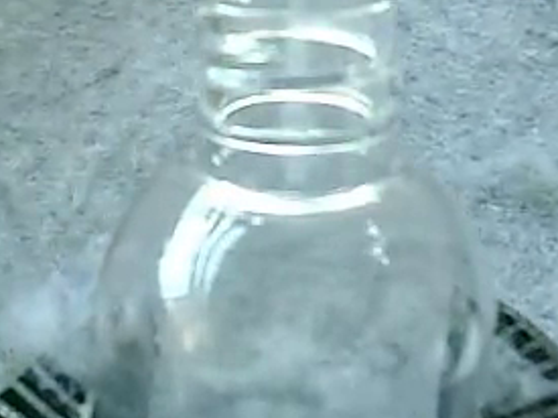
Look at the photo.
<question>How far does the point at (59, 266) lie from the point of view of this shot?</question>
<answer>260 mm.</answer>
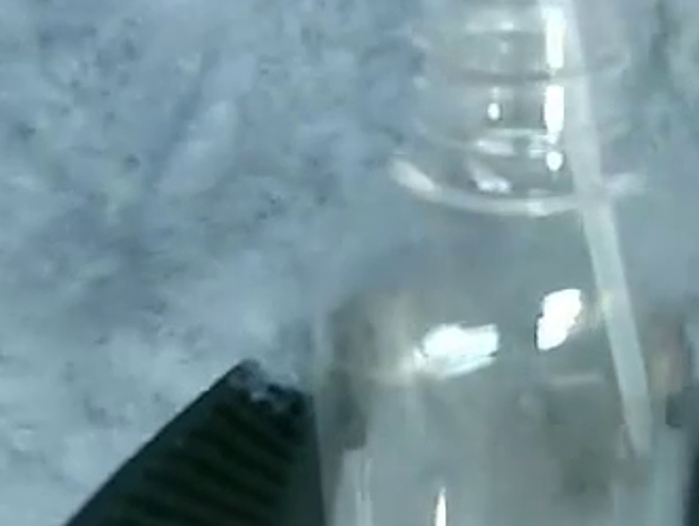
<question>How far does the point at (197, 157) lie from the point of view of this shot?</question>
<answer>116 mm.</answer>
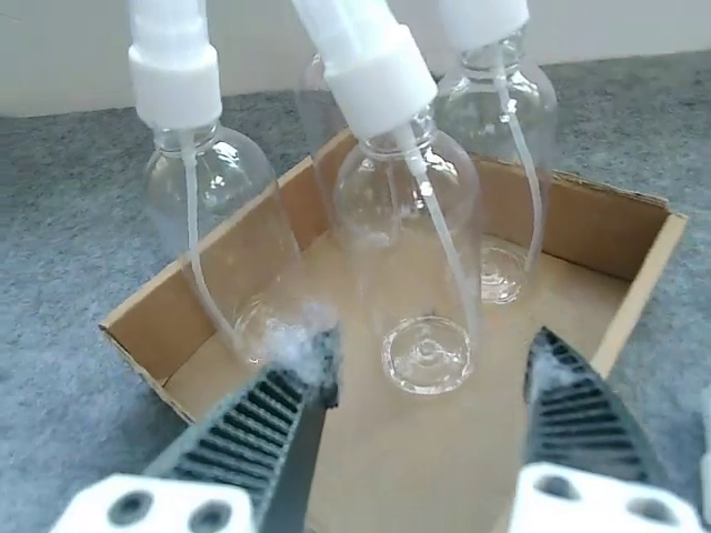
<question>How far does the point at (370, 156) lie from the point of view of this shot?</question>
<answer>127 mm.</answer>
